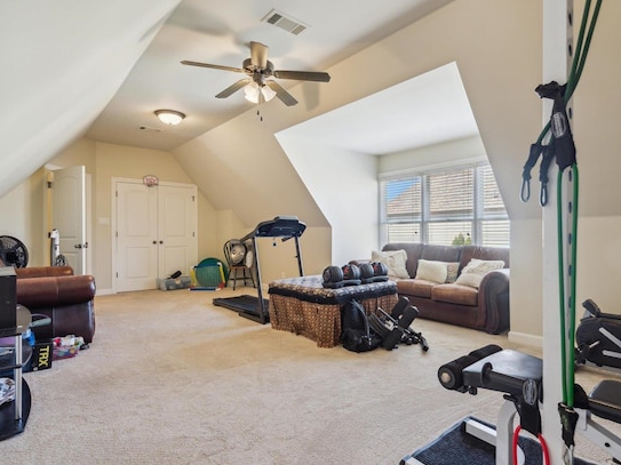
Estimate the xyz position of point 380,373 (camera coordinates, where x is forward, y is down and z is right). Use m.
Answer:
(2.66, 1.08, 0.54)

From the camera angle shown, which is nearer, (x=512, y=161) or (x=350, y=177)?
(x=512, y=161)

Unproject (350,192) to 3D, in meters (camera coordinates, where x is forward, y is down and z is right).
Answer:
(6.07, -0.69, 0.70)

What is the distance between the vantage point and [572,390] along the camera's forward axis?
978 millimetres

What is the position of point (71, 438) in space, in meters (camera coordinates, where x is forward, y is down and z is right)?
(1.88, 1.08, -1.25)

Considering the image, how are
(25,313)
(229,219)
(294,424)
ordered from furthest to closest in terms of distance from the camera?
1. (229,219)
2. (25,313)
3. (294,424)

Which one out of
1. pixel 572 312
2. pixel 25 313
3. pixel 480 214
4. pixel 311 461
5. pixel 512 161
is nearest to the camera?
pixel 572 312

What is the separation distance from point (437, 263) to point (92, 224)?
19.8 feet

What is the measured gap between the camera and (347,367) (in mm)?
2792

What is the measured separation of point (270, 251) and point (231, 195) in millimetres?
1427

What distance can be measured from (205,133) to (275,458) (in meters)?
5.48

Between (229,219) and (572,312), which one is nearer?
(572,312)

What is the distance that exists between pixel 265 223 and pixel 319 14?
2.23 meters

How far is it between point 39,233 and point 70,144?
1534 mm

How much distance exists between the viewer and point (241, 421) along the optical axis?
2.01m

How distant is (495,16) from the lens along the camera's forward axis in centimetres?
248

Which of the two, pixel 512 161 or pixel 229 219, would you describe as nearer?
pixel 512 161

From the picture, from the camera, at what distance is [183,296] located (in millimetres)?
6307

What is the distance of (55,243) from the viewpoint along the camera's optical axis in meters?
5.14

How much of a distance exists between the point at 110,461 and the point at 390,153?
5740mm

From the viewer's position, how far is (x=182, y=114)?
5082 millimetres

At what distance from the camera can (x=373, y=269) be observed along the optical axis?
154 inches

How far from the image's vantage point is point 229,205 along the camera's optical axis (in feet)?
25.0
